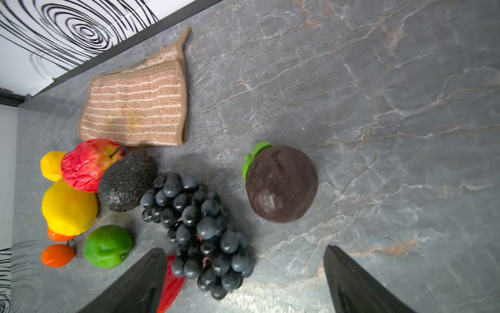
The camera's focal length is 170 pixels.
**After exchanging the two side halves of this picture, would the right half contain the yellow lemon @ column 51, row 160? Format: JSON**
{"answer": "yes"}

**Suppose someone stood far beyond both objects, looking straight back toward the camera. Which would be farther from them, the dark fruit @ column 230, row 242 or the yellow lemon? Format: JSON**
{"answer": "the dark fruit"}

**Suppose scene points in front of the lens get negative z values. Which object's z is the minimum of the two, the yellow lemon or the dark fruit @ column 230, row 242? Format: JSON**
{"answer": "the yellow lemon"}

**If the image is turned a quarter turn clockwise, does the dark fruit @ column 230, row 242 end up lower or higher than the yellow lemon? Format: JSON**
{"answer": "lower"}

